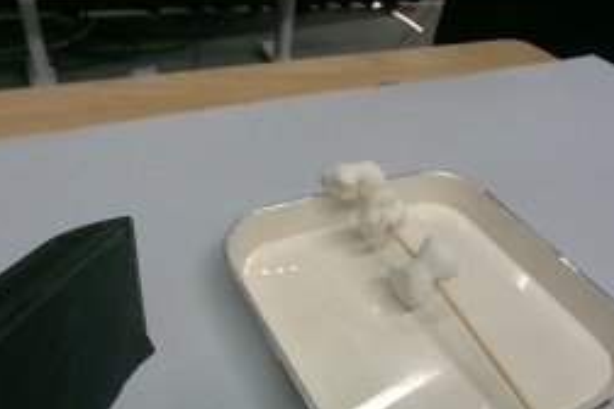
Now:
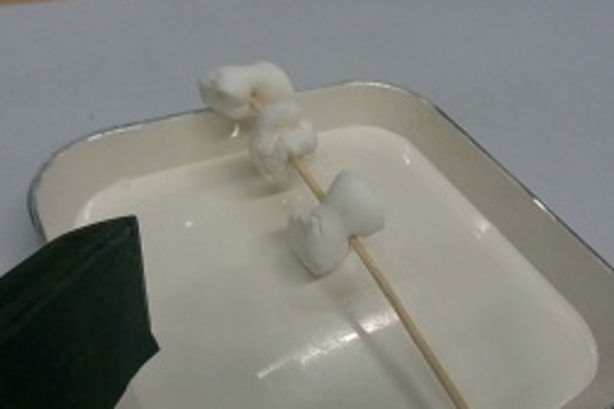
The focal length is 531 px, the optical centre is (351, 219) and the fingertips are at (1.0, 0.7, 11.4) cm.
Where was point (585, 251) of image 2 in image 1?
[599, 293]
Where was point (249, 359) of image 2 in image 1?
[369, 362]
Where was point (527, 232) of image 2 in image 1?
[556, 282]
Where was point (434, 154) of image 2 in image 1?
[484, 224]
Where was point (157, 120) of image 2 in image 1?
[291, 201]
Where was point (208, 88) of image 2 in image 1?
[328, 179]
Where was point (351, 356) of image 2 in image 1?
[438, 361]
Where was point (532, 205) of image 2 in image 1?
[559, 262]
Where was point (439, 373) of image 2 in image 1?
[501, 371]
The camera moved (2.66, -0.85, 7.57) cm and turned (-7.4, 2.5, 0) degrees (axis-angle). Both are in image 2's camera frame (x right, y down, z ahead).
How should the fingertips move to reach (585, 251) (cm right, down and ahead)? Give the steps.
Same point in image 1: (599, 293)
Lens distortion: small
Without the rotation = (599, 293) rotated by (7.4, -2.5, 0) degrees = (569, 223)
Parallax in y = 223 - 251 = -28 px
Pixels from centre = 223 - 219 = 4 px
Depth = (focal length * move down - pixels from centre * move ahead) / parallax = (531 * (-0.85) - 4 * 7.57) / (-28) = (-451.35 - 30.28) / (-28) = -481.63 / (-28) = 17.2 cm
Right of the camera = (x - centre x) * depth / focal length = (585 - 351) * 17.2 / 531 = 7.6 cm
Down from the camera = (y - centre y) * depth / focal length = (251 - 219) * 17.2 / 531 = 1.0 cm
Offset = (right, down, depth) - fingertips = (7.6, 1.0, 17.2) - (1.0, 0.7, 11.4) = (6.6, 0.3, 5.8) cm
Between the fingers? no
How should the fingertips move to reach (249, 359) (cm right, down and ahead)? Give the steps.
Same point in image 1: (369, 362)
Lens distortion: small
Without the rotation = (369, 362) rotated by (7.4, -2.5, 0) degrees = (346, 290)
Parallax in x = 346 - 249 = 97 px
Pixels from centre = 346 - 351 = -5 px
Depth = (focal length * move right - pixels from centre * move ahead) / parallax = (531 * 2.66 - (-5) * 7.57) / 97 = (1412.46 - (-37.85)) / 97 = 1450.31 / 97 = 15.0 cm
Right of the camera = (x - centre x) * depth / focal length = (249 - 351) * 15.0 / 531 = -2.9 cm
Down from the camera = (y - centre y) * depth / focal length = (359 - 219) * 15.0 / 531 = 4.0 cm
Offset = (right, down, depth) - fingertips = (-2.9, 4.0, 15.0) - (1.0, 0.7, 11.4) = (-3.9, 3.3, 3.6) cm
Between the fingers? no
